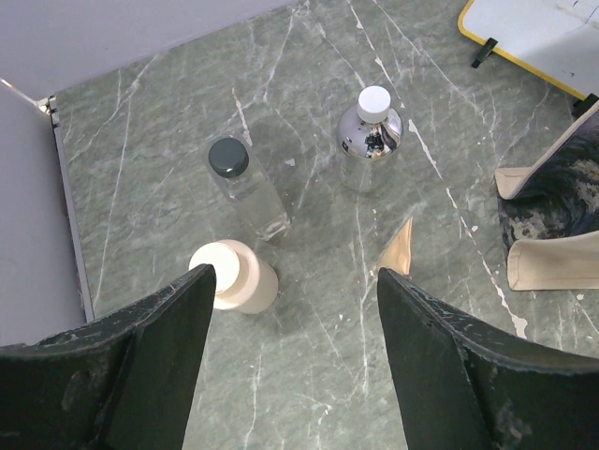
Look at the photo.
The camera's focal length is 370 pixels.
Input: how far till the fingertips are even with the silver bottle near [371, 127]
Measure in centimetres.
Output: 23.6 centimetres
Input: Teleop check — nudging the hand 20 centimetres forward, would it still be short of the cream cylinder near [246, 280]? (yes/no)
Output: No
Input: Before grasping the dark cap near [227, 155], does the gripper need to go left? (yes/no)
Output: Yes
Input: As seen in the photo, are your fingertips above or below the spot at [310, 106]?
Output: Below
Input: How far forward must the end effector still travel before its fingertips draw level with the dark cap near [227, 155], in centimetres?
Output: 18.0 centimetres
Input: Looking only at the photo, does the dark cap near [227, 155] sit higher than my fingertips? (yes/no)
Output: Yes
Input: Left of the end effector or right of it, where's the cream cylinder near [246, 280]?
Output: Left
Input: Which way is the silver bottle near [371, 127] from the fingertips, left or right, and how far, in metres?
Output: Right: 0.069 metres
